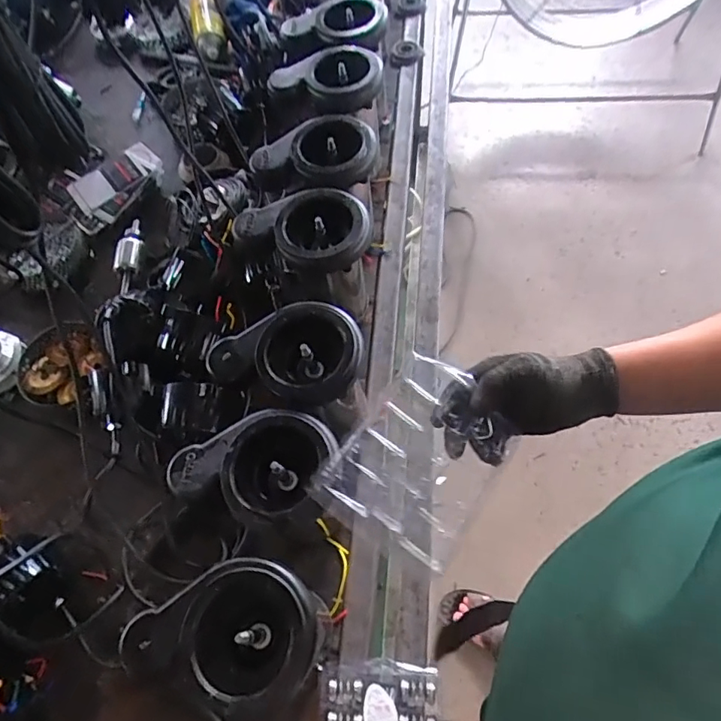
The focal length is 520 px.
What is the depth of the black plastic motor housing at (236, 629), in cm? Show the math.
Edge pixels: (118, 638), (325, 638)
Actual size ≈ 18.6 cm
Size in the image = 325 - 118 = 207 px
Distance from the camera = focal length × actual size / size in the image = 520 × 18.6 / 207 = 46.7 cm
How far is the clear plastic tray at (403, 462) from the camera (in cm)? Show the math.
Edge pixels: (460, 370), (366, 538)
Actual size ≈ 17.8 cm
Size in the image = √((460 - 366)² + (538 - 370)²) = 193 px
Distance from the camera = focal length × actual size / size in the image = 520 × 17.8 / 193 = 48.0 cm
